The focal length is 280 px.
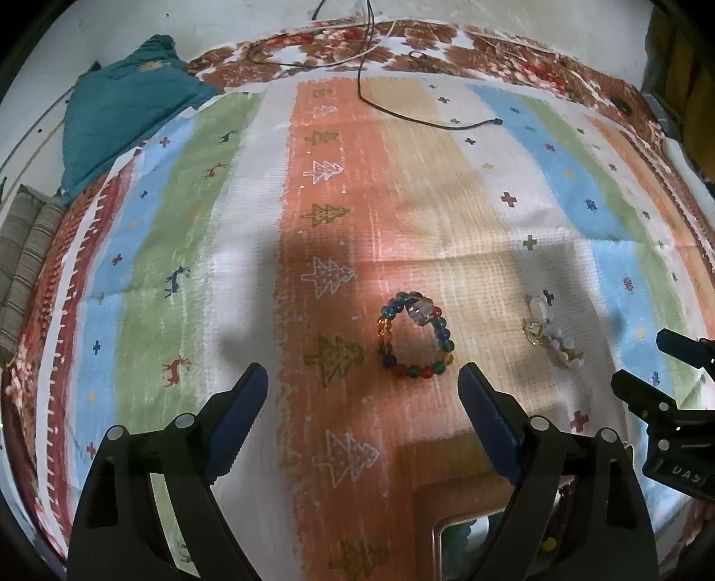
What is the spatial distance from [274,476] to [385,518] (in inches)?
3.07

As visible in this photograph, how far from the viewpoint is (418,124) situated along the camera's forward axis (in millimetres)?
309

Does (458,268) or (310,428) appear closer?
(310,428)

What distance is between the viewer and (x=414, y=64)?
42.7 centimetres

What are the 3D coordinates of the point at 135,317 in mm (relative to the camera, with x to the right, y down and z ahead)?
(-222, 22, 201)

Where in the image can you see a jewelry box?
(464, 532)

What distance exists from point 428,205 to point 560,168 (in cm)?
23.6

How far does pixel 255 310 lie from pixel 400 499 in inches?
6.80

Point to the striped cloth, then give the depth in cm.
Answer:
(223,250), 22.3 cm

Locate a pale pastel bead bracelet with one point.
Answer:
(555, 332)

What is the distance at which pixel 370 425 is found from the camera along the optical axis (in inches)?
6.48

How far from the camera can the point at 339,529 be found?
12.8 centimetres

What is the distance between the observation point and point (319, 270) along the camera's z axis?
21.7 cm

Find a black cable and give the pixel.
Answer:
[422, 122]

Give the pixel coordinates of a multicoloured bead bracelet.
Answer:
(415,335)

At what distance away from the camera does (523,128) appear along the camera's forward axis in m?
0.32

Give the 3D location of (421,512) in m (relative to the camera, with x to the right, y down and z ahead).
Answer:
(0.039, 0.145, 0.137)

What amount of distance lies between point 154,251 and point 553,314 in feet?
1.31

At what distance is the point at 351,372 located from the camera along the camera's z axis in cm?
18.2

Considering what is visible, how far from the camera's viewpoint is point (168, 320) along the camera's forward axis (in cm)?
19.9

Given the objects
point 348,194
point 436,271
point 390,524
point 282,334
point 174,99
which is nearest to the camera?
point 390,524
